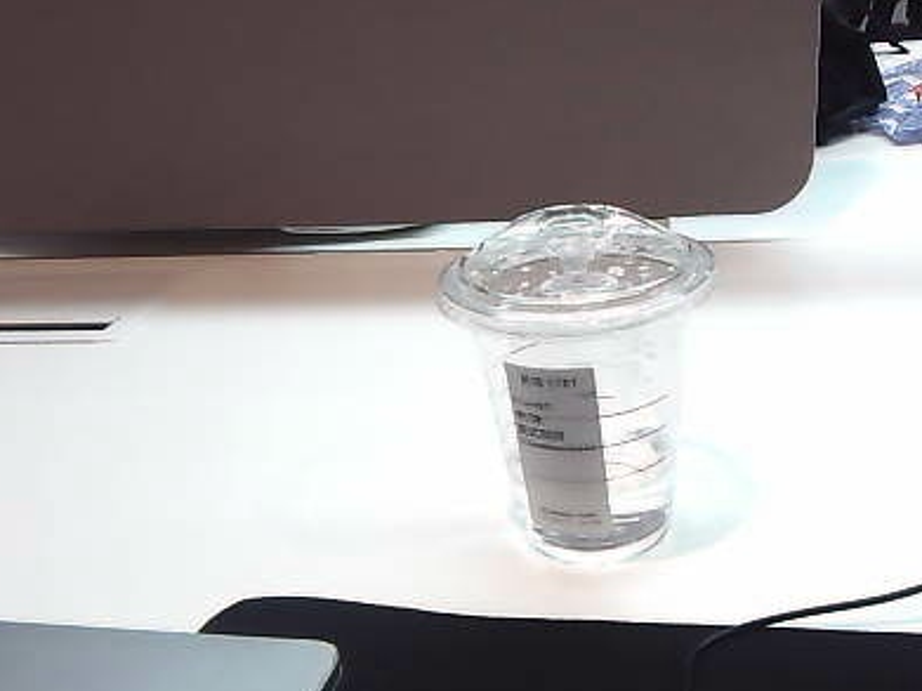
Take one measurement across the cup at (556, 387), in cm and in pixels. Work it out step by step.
Actual size ~ 12.5 cm
Endpoints: (530, 540), (589, 205)
Size in pixels = sqrt((589 - 530)**2 + (540 - 205)**2) = 340 px
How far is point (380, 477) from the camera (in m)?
0.470
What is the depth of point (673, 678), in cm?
33.1
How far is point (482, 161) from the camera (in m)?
0.684
